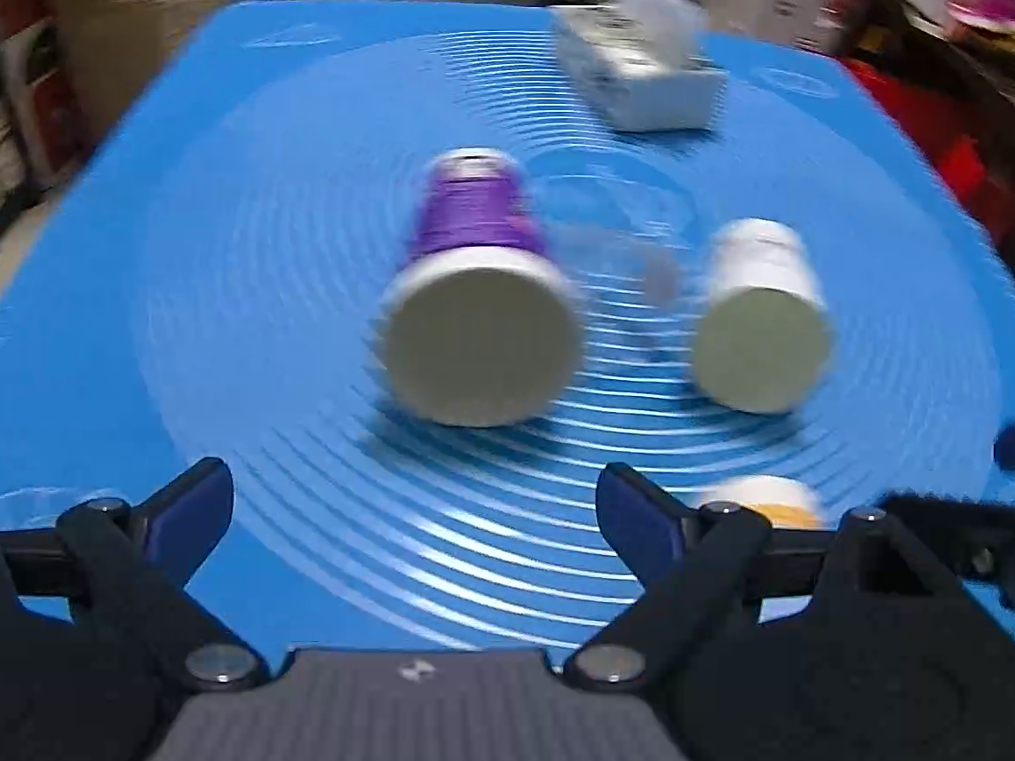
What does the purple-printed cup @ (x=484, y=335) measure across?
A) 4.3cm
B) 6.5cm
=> B
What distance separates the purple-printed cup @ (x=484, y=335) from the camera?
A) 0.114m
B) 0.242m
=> B
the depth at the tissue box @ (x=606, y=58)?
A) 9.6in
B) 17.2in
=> B
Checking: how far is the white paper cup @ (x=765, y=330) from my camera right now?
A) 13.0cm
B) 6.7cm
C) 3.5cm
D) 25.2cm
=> D
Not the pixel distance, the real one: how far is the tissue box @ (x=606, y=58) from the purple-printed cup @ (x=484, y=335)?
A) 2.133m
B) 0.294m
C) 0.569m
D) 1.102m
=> B
